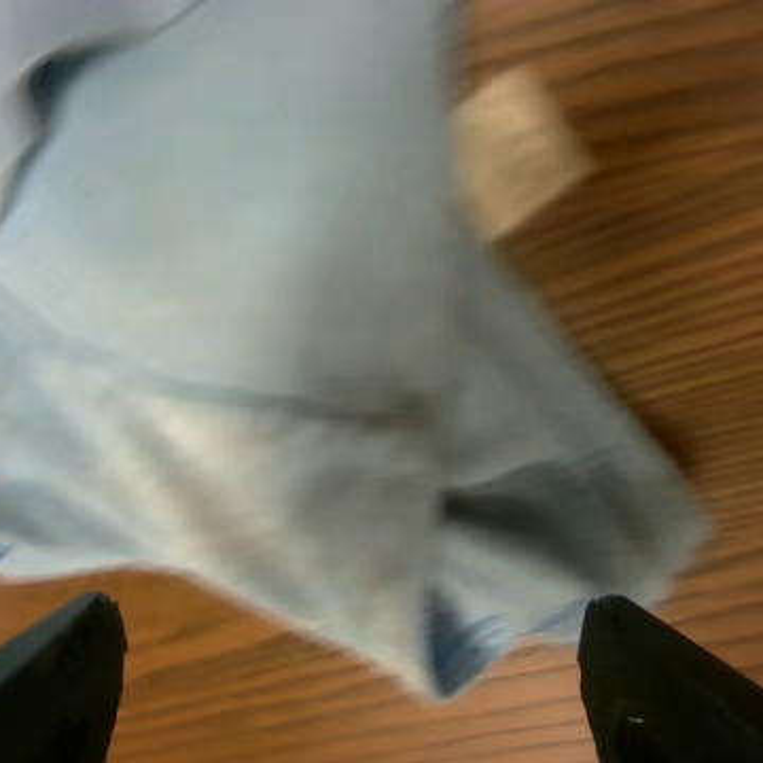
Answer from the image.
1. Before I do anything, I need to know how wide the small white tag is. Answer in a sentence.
The true width of the small white tag is 0.023 m.
